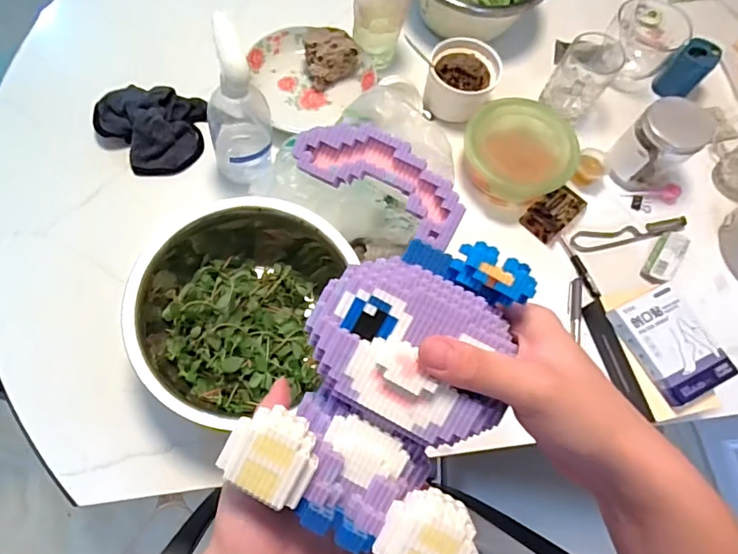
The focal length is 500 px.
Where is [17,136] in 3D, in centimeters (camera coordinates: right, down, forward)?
(-48.6, -19.5, 64.1)

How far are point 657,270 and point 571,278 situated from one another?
0.359 feet

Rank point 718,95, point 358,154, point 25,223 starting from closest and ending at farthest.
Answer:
point 358,154 → point 25,223 → point 718,95

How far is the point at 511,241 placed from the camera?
71.2 centimetres

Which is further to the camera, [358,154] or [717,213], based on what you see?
[717,213]

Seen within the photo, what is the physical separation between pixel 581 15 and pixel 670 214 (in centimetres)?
37.6

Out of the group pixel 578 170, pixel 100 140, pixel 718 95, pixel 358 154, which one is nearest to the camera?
pixel 358 154

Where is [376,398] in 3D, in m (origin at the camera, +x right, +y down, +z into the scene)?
(0.003, 0.064, 0.260)

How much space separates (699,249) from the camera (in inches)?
28.33

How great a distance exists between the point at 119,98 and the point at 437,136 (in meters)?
0.428

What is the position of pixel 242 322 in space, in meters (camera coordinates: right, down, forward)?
(-0.147, 0.052, 0.555)

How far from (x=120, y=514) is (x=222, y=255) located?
2.965 feet

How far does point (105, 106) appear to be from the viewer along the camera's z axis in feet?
2.136

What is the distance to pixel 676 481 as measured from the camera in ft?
0.810

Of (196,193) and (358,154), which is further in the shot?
(196,193)

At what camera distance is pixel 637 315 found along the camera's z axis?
0.600m

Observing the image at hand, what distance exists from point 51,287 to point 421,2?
2.200 ft

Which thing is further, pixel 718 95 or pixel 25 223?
pixel 718 95

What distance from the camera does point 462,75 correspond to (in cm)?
76.9

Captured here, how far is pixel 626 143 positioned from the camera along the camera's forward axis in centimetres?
71.7

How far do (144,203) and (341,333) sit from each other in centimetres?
51.0

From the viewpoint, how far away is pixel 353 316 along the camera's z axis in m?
0.267

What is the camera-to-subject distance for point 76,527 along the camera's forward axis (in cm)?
109.1
